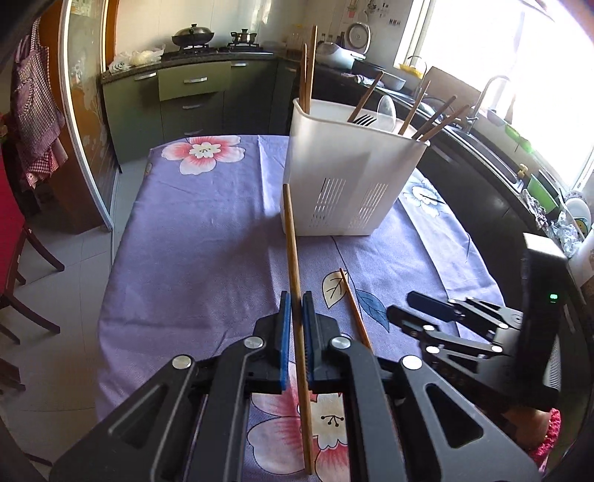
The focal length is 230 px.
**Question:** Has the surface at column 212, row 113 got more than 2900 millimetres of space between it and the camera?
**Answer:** No.

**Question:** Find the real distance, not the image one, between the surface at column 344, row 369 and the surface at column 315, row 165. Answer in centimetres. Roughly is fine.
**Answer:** The distance from the surface at column 344, row 369 to the surface at column 315, row 165 is 18 centimetres.

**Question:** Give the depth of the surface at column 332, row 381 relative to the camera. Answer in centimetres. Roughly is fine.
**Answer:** The distance from the camera to the surface at column 332, row 381 is 6 centimetres.

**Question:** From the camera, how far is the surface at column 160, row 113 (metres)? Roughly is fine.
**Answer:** Seen from the camera, the surface at column 160, row 113 lies at a depth of 1.18 metres.

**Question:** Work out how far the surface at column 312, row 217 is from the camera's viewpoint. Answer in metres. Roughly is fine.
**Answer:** From the lens, the surface at column 312, row 217 is about 0.26 metres away.

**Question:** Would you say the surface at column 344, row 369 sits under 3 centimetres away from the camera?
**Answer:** No.

